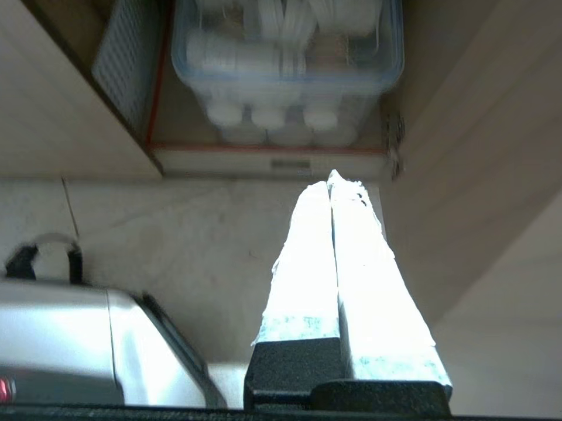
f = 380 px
Question: Give me the direct distance from the surface at (x=469, y=192) to the surface at (x=54, y=109). No need to be exact. Don't use digits.
Answer: Nineteen inches.

Question: From this vantage point, how far off is the surface at (x=250, y=204)? No need to be exact. Don't use digits.
Answer: Twenty-nine inches.

Question: How far away does the surface at (x=465, y=230) sit from the point where this was shot? No need to be exact. Don't use digits.
Answer: Fifteen inches.

Question: Taking depth into account, what's the distance between the surface at (x=250, y=204) and the surface at (x=465, y=230)? No need to be exact. Don't use digits.
Answer: Seventeen inches.

